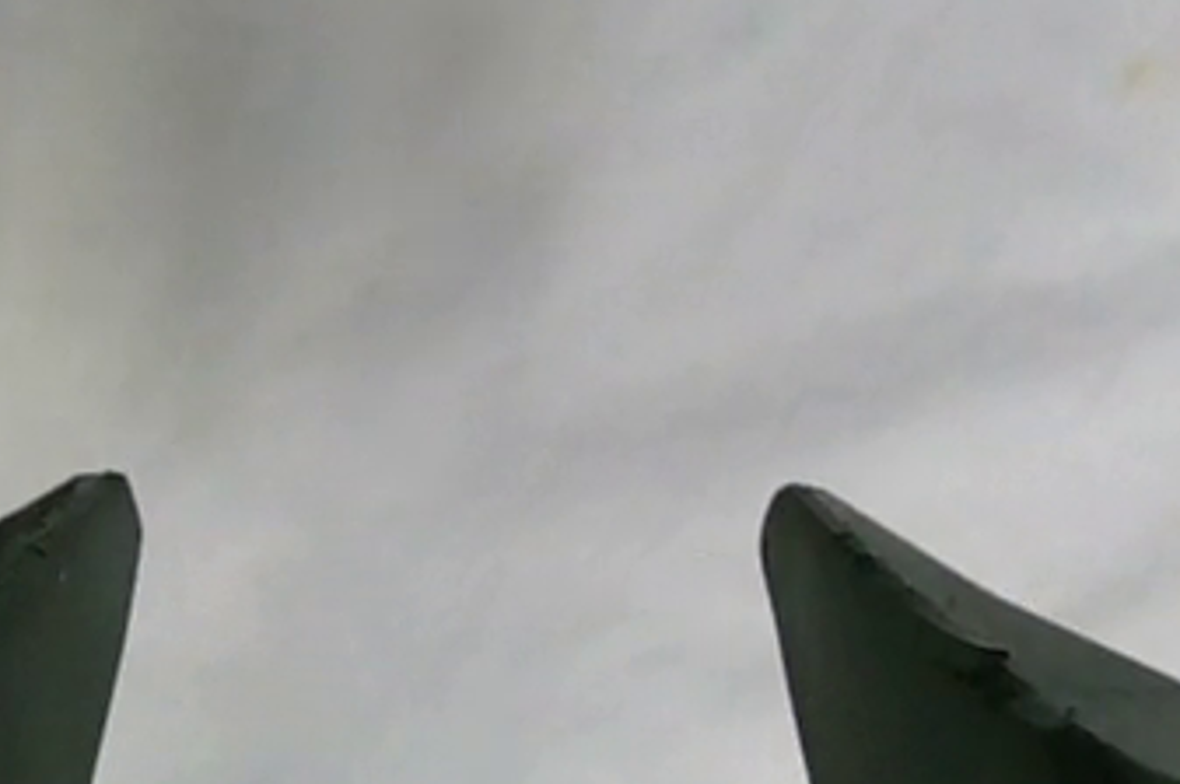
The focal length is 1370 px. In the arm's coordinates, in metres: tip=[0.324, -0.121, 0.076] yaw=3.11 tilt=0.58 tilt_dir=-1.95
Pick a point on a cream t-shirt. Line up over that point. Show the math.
Cream t-shirt: pixel (814, 127)
Going straight down, the gripper lands at: (359, 336)
Gap right in the image ≈ 0.071 m
Gap up in the image ≈ 0.031 m
Image right, in the arm's axes = (cos(yaw), sin(yaw)) = (cos(3.11), sin(3.11)) = (-1.000, 0.032)
Image up, in the arm's axes = (-sin(yaw), cos(yaw)) = (-0.032, -1.000)
Move = gap right × image right + gap up × image up = 0.071 × (-1.000, 0.032) + 0.031 × (-0.032, -1.000) = (-0.072, -0.029) m
New position = tip + move = (0.324, -0.121) + (-0.072, -0.029) = (0.252, -0.150) m
Length of the move = √((-0.072)² + (-0.029)²) = 0.078 m
Already lined up (within 0.02 m)? 0.078 ≥ 0.02, so no
